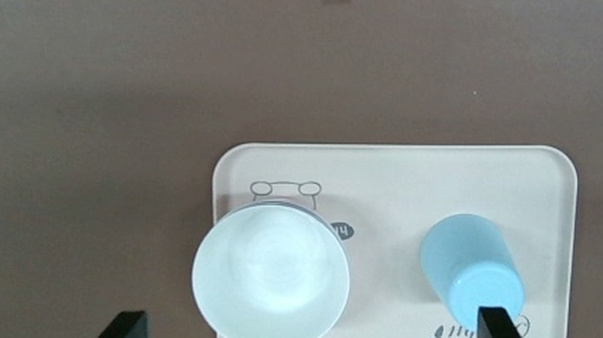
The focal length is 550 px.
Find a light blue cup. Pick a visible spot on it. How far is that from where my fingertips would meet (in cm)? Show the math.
Where the fingertips would meet: pixel (316, 319), depth ≈ 16.4 cm
Light blue cup: pixel (465, 257), depth ≈ 40.8 cm
Ahead = object depth − fingertip depth = 40.8 − 16.4 = 24.4 cm
Right of the fingertips ≈ 9.5 cm
Down from the fingertips ≈ 4.7 cm
Straight-line distance = √(ahead² + right² + down²) = √(24.4² + 9.5² + 4.7²) = 26.6 cm
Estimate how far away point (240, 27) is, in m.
0.45
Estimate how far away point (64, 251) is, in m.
0.47
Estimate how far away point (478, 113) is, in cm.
46.4
